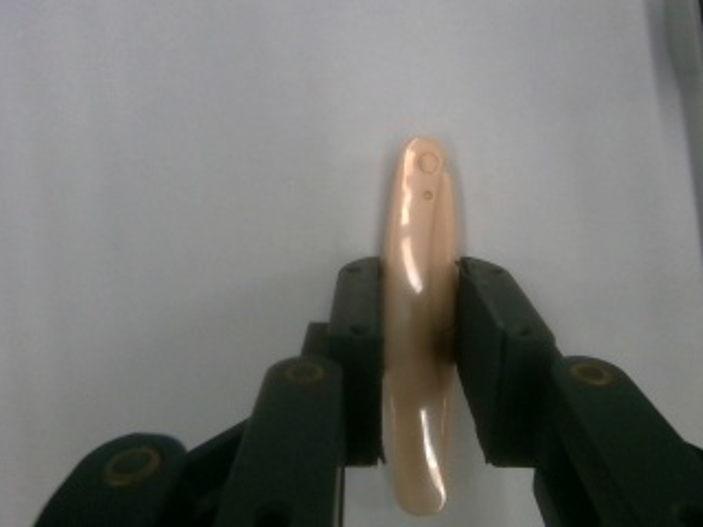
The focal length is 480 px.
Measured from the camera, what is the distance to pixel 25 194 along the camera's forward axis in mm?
117

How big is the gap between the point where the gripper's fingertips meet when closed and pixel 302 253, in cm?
2.7

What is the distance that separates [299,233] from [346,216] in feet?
0.038

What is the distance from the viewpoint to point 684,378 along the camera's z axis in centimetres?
10.8

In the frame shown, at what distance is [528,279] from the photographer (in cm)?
11.0

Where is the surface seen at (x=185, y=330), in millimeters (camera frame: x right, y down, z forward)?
(-39, 16, 114)

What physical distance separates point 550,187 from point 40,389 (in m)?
0.130

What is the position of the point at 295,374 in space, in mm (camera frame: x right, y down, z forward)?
(-8, 15, 66)

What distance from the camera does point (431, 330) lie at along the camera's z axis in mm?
86

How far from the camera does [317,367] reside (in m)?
0.067

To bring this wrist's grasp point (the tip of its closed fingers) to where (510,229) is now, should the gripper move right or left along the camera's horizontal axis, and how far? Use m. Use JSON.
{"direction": "right", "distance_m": 0.023}

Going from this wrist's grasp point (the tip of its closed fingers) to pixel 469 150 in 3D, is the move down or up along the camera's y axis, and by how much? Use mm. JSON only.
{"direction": "up", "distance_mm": 33}

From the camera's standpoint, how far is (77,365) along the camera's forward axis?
0.116 meters

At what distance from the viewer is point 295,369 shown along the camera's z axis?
0.067m

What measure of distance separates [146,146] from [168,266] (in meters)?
0.029

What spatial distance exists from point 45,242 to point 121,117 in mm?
35

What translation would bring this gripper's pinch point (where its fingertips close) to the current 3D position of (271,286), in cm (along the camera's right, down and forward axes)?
(-3.3, -0.1, 0.1)

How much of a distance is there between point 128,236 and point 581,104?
11.1cm

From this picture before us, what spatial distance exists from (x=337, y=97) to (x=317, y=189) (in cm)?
2.2

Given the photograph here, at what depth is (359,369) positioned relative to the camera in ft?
0.225

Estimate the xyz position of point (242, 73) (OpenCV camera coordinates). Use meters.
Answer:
(-0.026, -0.045, 0.114)

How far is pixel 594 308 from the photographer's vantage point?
0.109 metres
